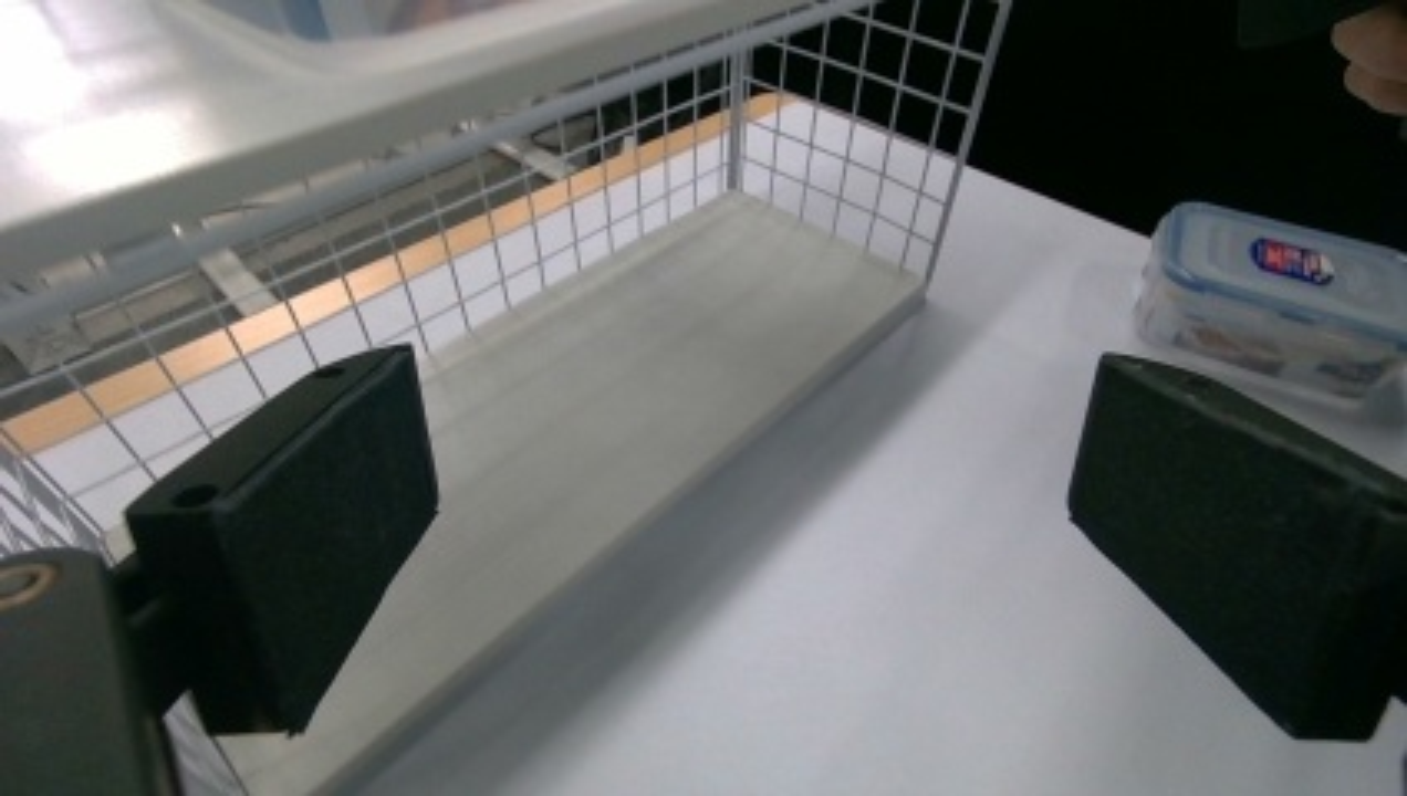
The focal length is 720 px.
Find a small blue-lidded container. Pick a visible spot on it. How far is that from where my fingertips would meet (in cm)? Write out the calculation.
Where the fingertips would meet: at (767, 411), depth: about 11.2 cm
Small blue-lidded container: at (1269, 300), depth: about 36.0 cm
Forward = object depth - fingertip depth = 36.0 - 11.2 = 24.8 cm
Right of the fingertips: about 27.5 cm
Down from the fingertips: about -5.2 cm
Total distance = sqrt(forward^2 + right^2 + down^2) = sqrt(24.8^2 + 27.5^2 + (-5.2)^2) = 37.4 cm
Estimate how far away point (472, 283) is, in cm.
41.7
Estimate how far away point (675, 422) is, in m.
0.337
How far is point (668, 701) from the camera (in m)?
0.259
